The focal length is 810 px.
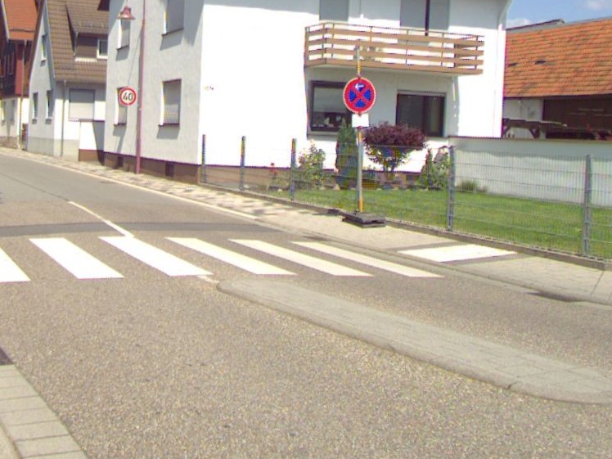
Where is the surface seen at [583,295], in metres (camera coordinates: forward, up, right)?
(9.65, -0.64, 2.82)

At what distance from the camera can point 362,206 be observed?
15.3 m

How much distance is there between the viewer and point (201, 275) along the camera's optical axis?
845 cm

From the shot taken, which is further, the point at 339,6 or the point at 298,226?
the point at 339,6

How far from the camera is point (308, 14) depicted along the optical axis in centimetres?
2335

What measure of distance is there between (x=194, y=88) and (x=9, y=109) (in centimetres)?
3441

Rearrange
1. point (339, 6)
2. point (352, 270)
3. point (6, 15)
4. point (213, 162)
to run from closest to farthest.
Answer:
point (352, 270) → point (213, 162) → point (339, 6) → point (6, 15)

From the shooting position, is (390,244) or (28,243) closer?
(28,243)

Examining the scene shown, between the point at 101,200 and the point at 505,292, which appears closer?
the point at 505,292

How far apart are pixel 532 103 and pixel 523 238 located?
22.0 meters

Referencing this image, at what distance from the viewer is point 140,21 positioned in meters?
26.9

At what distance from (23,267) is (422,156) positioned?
734 inches

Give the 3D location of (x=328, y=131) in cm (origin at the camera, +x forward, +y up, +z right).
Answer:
(2401, 272, 59)

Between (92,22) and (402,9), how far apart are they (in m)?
20.4

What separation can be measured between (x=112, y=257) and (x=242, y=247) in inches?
82.4

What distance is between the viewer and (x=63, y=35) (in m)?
39.6

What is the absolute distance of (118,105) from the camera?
29.5m

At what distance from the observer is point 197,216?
1471 centimetres

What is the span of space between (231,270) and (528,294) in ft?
9.84

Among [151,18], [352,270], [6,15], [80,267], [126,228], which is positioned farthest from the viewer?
[6,15]

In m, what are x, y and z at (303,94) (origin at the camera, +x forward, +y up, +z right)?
(23.53, 3.69, -0.10)

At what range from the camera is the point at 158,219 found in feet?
44.5

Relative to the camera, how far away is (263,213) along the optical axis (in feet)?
52.2
